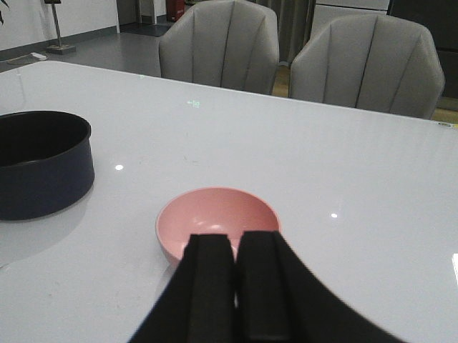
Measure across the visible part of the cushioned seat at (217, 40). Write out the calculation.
True size ≈ 43.5 cm
Edges: (166, 33), (278, 50)
Apparent size = √((278 - 166)² + (50 - 33)²) = 113 px
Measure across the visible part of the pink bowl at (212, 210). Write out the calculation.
True size ≈ 13.6 cm
Edges: (156, 232), (274, 211)
Apparent size = √((274 - 156)² + (232 - 211)²) = 120 px
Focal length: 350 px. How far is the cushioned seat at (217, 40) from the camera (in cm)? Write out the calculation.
Depth = focal length · true size / apparent size = 350 · 43.5 / 113 = 134.7 cm
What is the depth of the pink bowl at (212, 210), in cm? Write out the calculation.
Depth = focal length · true size / apparent size = 350 · 13.6 / 120 = 39.7 cm
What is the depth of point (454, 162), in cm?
65.0
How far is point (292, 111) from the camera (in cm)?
82.6
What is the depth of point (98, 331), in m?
0.33
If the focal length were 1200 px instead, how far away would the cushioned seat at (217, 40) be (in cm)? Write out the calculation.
Depth = focal length · true size / apparent size = 1200 · 43.5 / 113 = 461.9 cm
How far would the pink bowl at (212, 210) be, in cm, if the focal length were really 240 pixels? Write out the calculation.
Depth = focal length · true size / apparent size = 240 · 13.6 / 120 = 27.2 cm
